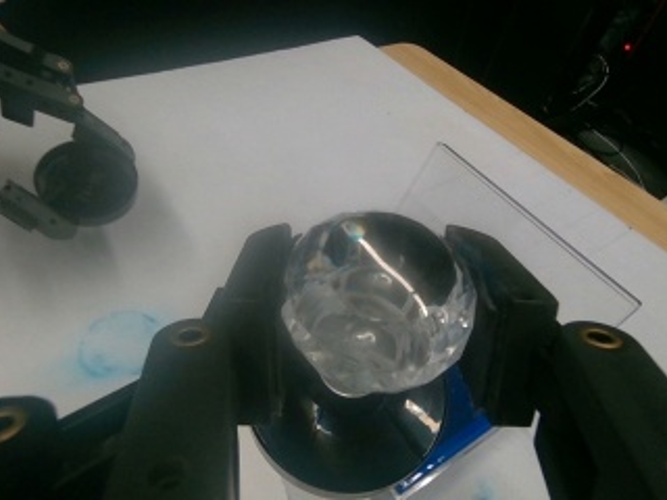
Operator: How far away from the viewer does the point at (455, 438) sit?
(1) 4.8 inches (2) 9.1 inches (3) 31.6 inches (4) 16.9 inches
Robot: (2)
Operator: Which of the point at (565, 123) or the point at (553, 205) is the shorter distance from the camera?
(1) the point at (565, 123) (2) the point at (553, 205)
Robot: (2)
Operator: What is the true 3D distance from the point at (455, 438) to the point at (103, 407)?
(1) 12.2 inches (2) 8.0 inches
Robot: (2)
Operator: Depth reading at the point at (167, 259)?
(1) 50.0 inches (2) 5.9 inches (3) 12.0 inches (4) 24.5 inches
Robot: (3)
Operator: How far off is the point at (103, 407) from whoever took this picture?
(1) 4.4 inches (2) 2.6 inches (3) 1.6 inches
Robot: (2)
